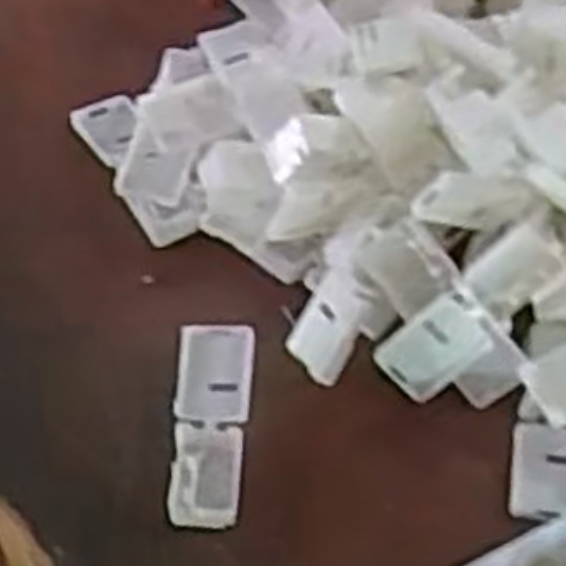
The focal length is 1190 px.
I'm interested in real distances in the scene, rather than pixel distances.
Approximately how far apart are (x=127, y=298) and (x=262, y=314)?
4.1 cm

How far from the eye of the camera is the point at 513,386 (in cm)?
33.3

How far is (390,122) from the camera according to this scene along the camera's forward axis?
0.341 metres

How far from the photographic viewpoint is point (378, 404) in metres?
0.335

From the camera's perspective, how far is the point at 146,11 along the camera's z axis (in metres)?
0.390

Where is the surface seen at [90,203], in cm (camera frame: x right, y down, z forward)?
(-5.9, -2.4, 36.6)

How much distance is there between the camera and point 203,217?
351 mm

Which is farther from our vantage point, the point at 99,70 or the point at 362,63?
the point at 99,70

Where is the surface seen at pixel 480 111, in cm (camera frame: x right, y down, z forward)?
(5.1, -4.4, 31.8)

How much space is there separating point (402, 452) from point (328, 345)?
0.036 m

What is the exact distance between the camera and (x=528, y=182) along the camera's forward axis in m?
0.321

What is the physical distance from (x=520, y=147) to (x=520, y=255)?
0.030 m

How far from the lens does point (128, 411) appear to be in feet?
1.098

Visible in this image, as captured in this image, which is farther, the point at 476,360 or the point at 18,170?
the point at 18,170

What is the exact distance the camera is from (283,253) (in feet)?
1.141

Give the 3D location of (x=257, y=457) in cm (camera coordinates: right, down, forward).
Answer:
(-0.7, 4.8, 32.4)

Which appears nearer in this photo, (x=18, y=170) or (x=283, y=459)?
(x=283, y=459)

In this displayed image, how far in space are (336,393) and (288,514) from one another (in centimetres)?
3.8

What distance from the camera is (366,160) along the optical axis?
1.137ft

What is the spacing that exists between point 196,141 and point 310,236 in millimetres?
43

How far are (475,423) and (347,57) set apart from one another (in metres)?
0.109
